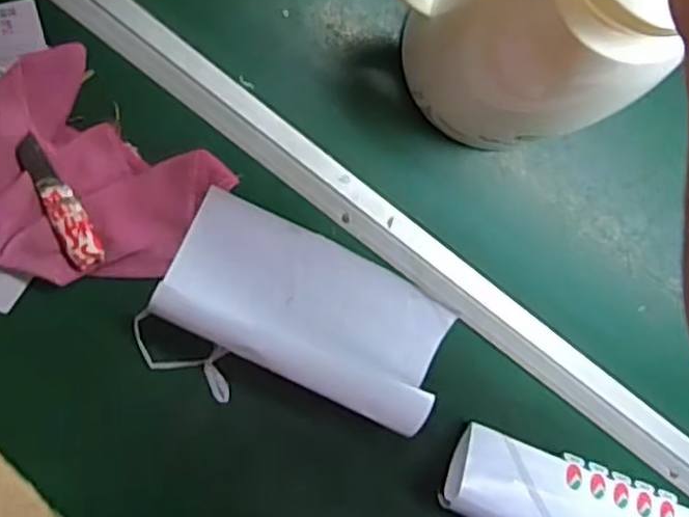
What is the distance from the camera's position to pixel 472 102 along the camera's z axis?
1.667 feet

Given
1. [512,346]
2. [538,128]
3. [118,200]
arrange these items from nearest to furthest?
[538,128], [118,200], [512,346]

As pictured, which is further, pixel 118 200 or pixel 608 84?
pixel 118 200

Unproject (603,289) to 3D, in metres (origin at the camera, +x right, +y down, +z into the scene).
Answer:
(0.228, 0.025, 0.621)

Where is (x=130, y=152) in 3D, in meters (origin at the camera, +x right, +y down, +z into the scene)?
(-0.171, -0.086, 0.544)

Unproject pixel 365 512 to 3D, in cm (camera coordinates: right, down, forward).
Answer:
(1.8, 21.3, 61.8)

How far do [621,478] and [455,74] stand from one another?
1.238 ft

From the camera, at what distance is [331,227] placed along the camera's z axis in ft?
1.892

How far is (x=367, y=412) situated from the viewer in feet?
1.835

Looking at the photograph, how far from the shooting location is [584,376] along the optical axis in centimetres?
60.6

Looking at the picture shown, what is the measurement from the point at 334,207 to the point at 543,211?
0.187m

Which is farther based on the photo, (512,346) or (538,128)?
(512,346)

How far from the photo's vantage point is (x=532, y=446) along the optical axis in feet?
1.992

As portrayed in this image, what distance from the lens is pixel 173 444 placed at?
0.593 meters

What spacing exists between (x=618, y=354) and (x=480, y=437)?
14.7 cm

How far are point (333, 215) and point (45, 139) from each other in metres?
0.235

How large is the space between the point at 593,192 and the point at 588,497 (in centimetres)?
25.6

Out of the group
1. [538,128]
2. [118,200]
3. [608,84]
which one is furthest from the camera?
[118,200]

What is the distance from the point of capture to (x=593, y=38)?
13.95 inches

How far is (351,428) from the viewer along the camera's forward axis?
60.6cm

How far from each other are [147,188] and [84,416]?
7.76 inches

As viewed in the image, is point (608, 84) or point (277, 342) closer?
point (608, 84)

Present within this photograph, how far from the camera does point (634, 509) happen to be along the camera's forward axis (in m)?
0.614
